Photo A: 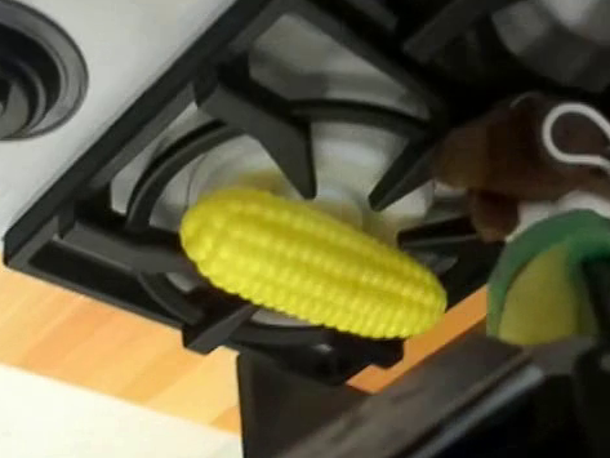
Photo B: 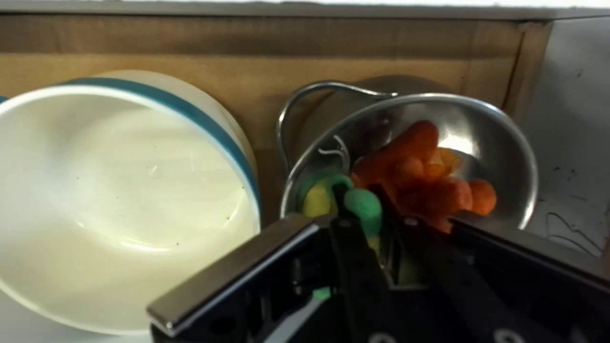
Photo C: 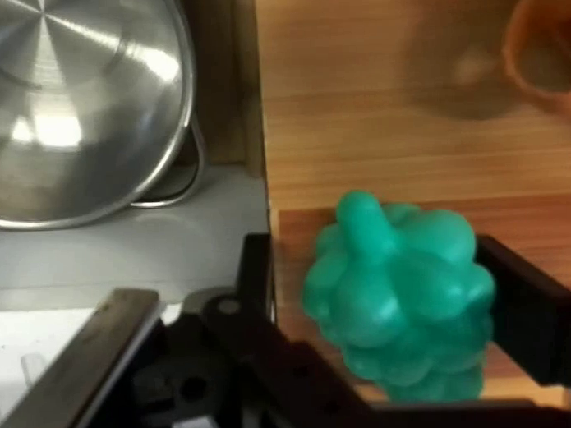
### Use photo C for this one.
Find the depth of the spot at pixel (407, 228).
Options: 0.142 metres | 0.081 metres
0.142 metres

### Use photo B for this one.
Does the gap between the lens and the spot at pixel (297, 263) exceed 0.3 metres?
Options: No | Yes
No

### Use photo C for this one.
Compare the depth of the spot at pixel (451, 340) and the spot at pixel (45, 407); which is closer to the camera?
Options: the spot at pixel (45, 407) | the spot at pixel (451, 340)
the spot at pixel (45, 407)

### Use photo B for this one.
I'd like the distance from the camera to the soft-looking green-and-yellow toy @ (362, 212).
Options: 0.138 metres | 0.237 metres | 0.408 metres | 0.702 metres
0.138 metres

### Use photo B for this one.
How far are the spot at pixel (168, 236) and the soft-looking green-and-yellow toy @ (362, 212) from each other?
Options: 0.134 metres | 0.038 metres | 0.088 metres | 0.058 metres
0.134 metres

